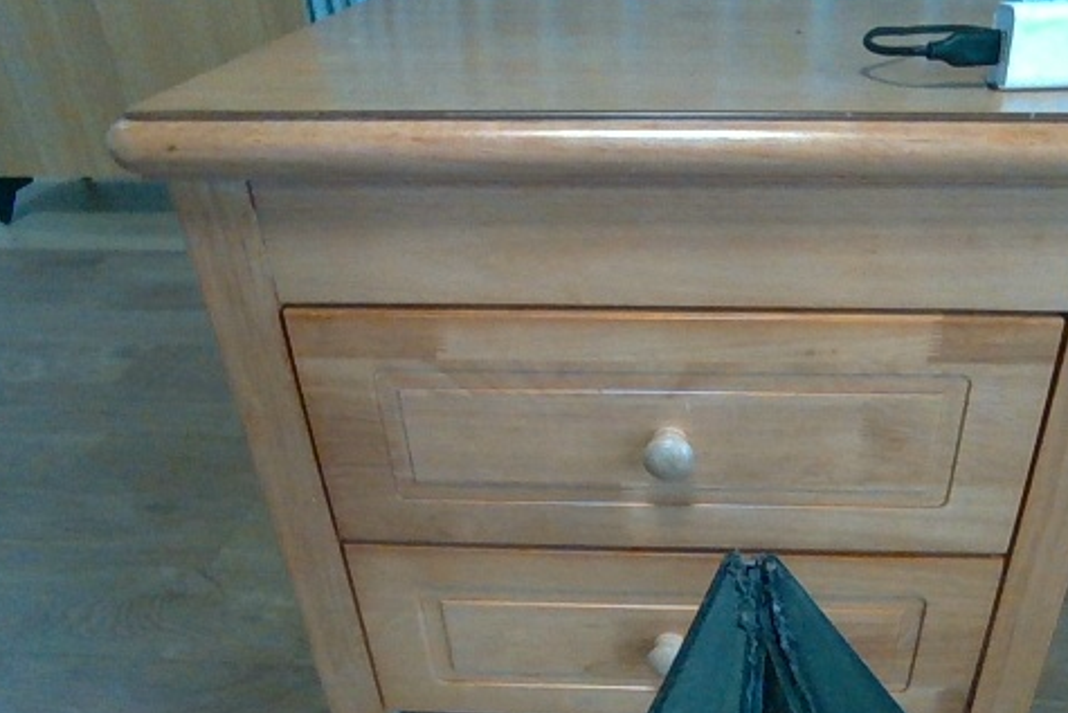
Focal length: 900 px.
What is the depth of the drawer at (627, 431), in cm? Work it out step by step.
Real size ≈ 37.3 cm
Edge pixels: (314, 428), (1036, 436)
Apparent size = √((1036 − 314)² + (436 − 428)²) = 722 px
Distance = focal length × real size ÷ apparent size = 900 × 37.3 ÷ 722 = 46.5 cm
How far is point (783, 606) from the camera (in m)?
0.088
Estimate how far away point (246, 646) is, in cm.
79.0
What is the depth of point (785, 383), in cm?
44.3
